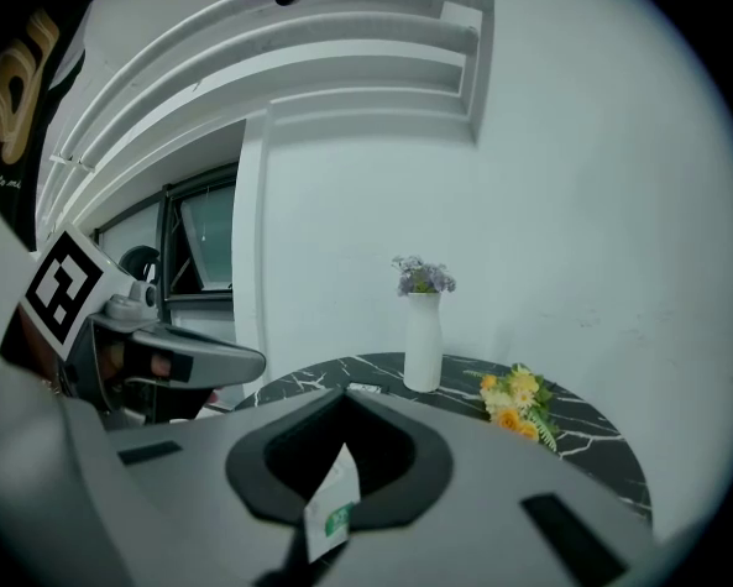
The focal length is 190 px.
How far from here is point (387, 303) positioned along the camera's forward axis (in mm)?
695

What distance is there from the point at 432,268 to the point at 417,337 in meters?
0.165

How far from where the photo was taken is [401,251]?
0.689m

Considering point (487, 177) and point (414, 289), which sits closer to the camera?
point (414, 289)

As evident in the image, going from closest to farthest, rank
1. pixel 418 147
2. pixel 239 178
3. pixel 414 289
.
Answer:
pixel 414 289 < pixel 239 178 < pixel 418 147

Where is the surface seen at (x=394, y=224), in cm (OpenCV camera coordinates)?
(10.9, -26.3, 68.6)

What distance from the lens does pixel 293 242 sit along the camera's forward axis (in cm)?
67.8

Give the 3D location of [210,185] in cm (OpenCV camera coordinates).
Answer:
(-101.9, -73.8, 90.9)

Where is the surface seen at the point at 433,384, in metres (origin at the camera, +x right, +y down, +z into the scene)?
(0.165, 0.221, 0.415)

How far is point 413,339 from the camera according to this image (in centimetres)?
43.9

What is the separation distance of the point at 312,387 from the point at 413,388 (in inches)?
10.12

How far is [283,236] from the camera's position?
2.219 feet

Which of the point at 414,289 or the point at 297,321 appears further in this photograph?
the point at 297,321

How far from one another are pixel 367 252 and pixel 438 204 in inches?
13.61

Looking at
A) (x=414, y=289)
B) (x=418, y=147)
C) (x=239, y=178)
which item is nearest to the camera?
(x=414, y=289)

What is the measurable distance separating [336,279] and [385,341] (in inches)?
11.76

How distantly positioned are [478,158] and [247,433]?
1.066 metres

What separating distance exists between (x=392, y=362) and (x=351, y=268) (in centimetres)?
36.5

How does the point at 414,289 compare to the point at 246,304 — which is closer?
the point at 414,289

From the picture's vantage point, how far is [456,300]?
69.9 centimetres

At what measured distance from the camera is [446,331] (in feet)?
2.302

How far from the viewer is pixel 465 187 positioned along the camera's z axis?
68.6cm

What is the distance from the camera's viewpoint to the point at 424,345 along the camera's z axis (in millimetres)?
419
